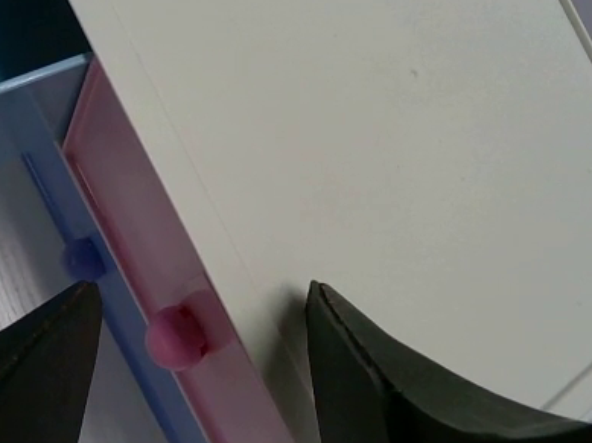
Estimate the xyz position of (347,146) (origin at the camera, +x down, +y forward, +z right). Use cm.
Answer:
(-2.0, 16.6, 1.4)

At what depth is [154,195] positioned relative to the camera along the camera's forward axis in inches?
6.01

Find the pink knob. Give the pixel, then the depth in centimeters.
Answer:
[177,331], 16.7 centimeters

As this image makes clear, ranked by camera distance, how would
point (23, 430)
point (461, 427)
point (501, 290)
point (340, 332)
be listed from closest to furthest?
point (461, 427)
point (23, 430)
point (340, 332)
point (501, 290)

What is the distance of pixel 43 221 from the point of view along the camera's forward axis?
0.274m

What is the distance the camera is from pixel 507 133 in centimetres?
19.7

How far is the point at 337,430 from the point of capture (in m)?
0.113

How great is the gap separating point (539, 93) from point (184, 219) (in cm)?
13.4

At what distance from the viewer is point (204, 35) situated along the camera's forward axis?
0.494ft

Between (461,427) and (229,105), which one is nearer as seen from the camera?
(461,427)

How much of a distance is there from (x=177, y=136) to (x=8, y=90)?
41 mm

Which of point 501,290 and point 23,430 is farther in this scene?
point 501,290

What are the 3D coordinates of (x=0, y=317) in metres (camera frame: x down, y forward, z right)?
(0.044, 0.256, -0.134)

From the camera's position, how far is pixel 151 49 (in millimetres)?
142

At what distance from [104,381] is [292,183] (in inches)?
6.70

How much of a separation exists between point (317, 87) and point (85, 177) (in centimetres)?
8.4

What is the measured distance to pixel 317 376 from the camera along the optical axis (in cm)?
13.5

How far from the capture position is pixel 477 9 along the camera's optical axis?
20.2cm
